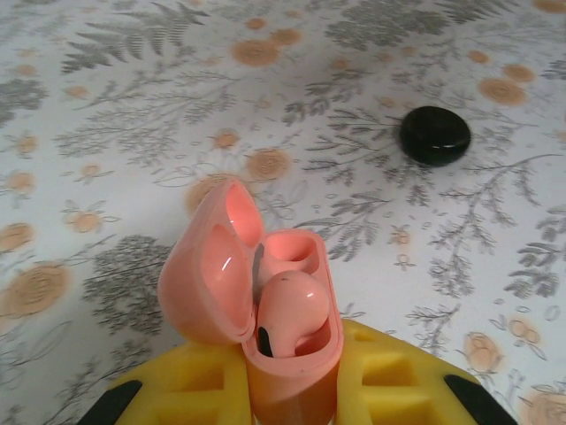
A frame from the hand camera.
**Give the round black disc's coordinates in the camera frame, in centimeters, with axes x right, y down, z forward.**
[9.9, -5.2, 22.8]

